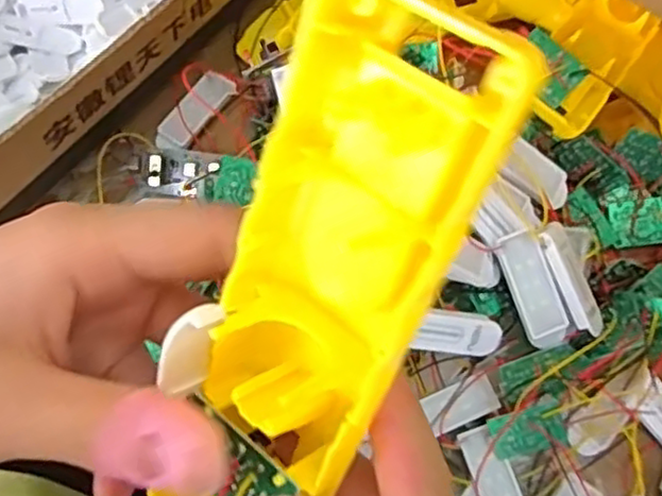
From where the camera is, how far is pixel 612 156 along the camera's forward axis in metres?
0.37

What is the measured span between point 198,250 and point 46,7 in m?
0.32

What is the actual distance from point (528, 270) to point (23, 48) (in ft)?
1.02

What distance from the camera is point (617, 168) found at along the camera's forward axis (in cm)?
37.1

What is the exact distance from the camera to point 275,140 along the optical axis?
13.6 centimetres

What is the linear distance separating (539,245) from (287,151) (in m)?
0.22

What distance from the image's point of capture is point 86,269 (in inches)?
6.40

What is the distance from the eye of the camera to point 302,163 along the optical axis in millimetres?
141

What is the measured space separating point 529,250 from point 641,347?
74 millimetres

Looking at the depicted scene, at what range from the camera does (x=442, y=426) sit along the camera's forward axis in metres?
0.34

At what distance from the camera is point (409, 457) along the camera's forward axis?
0.15 meters

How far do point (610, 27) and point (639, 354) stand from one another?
0.17 m

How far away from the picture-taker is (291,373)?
6.45 inches

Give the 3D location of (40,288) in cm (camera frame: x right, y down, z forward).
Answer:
(-6.6, 0.9, 15.9)

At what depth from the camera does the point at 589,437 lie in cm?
35.1

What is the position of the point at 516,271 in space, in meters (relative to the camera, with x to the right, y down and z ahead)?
(0.088, 0.011, 0.332)

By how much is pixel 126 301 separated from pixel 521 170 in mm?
230

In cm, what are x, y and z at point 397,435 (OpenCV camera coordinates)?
(1.4, 4.0, 14.7)
